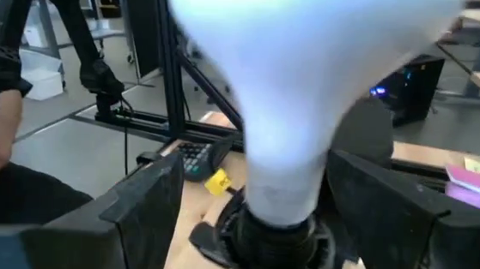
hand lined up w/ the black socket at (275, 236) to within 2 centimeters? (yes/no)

No.

